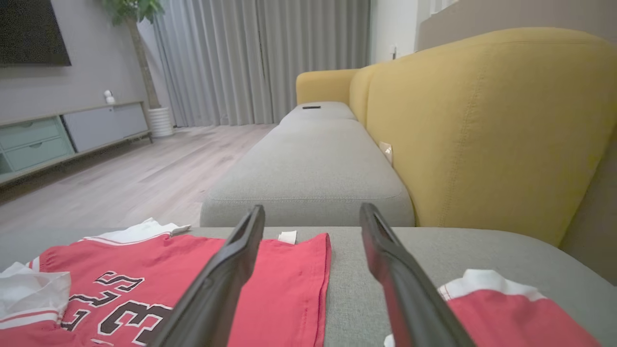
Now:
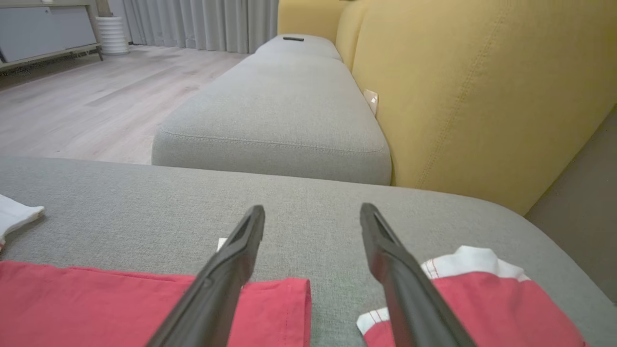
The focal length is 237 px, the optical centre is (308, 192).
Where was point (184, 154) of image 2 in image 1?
[227, 216]
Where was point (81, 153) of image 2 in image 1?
[136, 223]
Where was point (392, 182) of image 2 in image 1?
[416, 224]
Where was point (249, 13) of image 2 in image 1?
[272, 91]
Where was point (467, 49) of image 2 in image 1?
[458, 103]
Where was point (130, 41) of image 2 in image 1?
[174, 125]
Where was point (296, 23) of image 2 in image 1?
[313, 93]
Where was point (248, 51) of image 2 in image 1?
[273, 121]
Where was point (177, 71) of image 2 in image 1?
[214, 145]
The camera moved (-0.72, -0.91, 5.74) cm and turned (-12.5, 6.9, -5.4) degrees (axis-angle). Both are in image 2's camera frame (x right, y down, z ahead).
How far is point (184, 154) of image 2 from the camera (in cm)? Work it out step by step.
Same point in image 1: (227, 216)
Lens distortion: small
Corrected for the turn = (227, 216) rotated by (12.5, -6.9, 5.4) degrees = (193, 154)
Shift in x = 193 - 184 = 9 px, too small to triangulate
Depth ~ 50.3 cm
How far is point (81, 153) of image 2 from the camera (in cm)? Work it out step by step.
Same point in image 1: (136, 223)
Lens distortion: too large to triangulate
Depth ~ 98.0 cm
